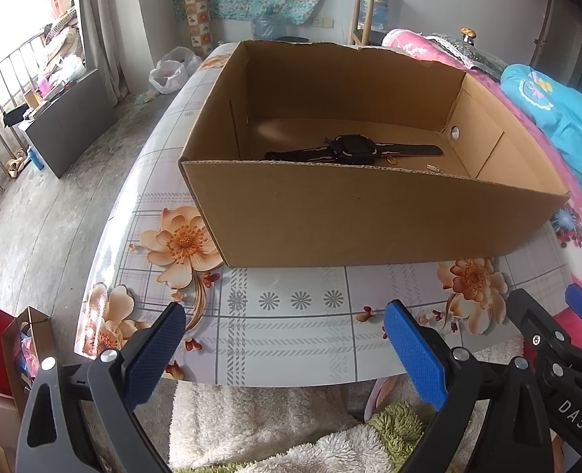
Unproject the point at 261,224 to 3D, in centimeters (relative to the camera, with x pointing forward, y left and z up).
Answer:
(13.9, 1.6, 0.7)

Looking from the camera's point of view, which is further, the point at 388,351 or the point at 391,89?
the point at 391,89

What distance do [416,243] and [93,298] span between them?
0.906ft

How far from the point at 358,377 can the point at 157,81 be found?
5.769 feet

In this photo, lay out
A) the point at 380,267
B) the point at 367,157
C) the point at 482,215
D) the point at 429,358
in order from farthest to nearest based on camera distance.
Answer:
the point at 367,157, the point at 380,267, the point at 482,215, the point at 429,358

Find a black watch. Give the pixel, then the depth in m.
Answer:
[354, 150], 0.248 m

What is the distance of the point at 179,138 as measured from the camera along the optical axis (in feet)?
0.92

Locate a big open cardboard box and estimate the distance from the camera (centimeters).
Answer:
(364, 221), 13.6 centimeters

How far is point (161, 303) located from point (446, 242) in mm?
228

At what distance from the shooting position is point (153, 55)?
1.15m

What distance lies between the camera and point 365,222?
0.14m

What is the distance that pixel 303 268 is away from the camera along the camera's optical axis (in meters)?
0.20

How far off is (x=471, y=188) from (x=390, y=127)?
0.768 feet

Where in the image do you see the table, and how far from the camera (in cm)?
(283, 343), 16.6 cm

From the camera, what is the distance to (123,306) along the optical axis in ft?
0.55

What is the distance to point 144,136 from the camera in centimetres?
104.3

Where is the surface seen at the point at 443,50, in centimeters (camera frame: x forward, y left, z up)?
(53.9, -52.0, 62.6)

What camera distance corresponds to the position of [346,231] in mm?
146

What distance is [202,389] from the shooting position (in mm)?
178

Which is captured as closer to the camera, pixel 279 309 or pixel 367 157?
pixel 279 309
